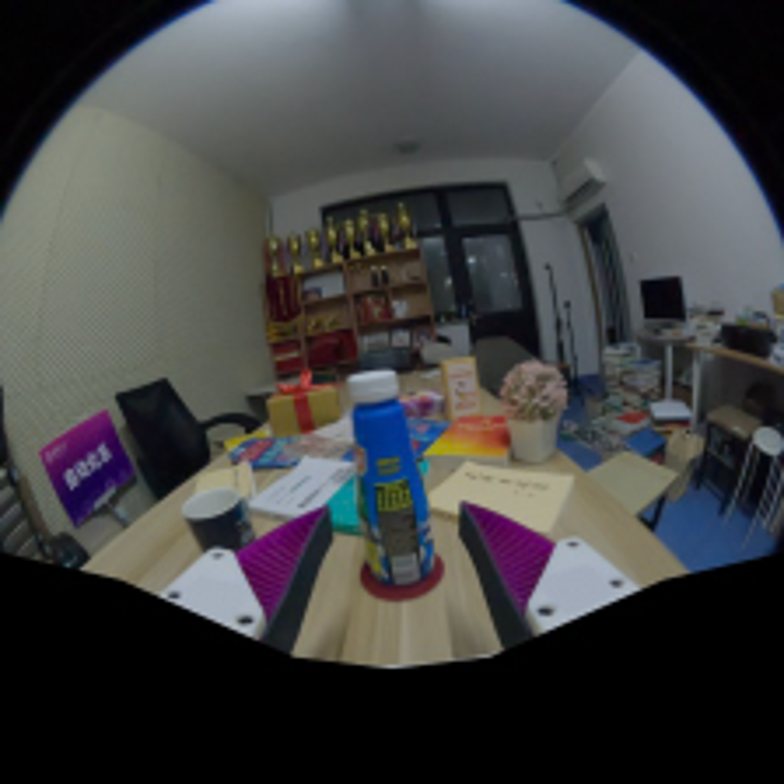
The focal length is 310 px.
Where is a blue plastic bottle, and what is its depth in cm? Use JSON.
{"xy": [390, 491], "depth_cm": 23.9}
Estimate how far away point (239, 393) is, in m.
2.589
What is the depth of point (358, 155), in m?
2.635
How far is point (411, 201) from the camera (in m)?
3.216
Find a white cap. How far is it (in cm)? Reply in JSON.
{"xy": [376, 386], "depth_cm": 23.7}
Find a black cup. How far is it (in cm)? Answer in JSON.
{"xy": [215, 519], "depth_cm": 25.8}
